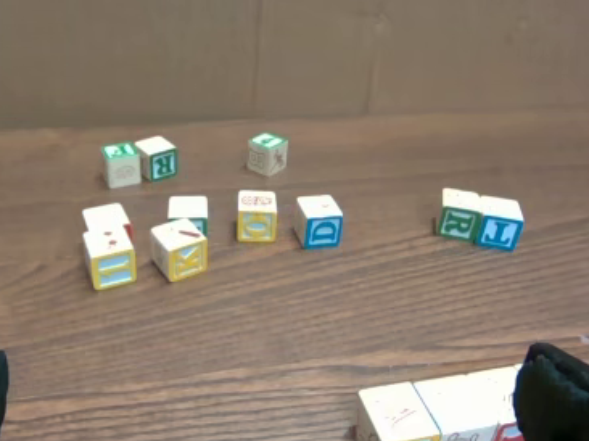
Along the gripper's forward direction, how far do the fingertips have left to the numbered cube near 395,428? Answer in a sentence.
The forward offset of the numbered cube near 395,428 from the gripper's fingertips along the gripper's axis is 10.0 cm.
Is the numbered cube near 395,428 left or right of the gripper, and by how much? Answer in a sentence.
The arm's lateral step to align the jaws with the numbered cube near 395,428 is 7.3 cm right.
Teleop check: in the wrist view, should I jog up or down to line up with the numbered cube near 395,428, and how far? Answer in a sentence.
Relative to where the jaws point in the wrist view, the numbered cube near 395,428 is 13.9 cm down.
